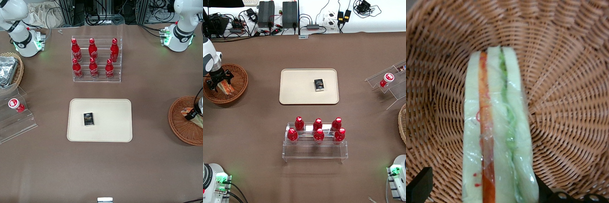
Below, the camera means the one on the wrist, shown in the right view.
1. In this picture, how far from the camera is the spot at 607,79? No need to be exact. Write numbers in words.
eighteen centimetres
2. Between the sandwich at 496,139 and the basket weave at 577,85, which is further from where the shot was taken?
the basket weave
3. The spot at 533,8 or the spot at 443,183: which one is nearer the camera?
the spot at 533,8
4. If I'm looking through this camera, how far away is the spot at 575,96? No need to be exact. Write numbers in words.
eighteen centimetres
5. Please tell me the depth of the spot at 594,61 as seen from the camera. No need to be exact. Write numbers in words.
seventeen centimetres
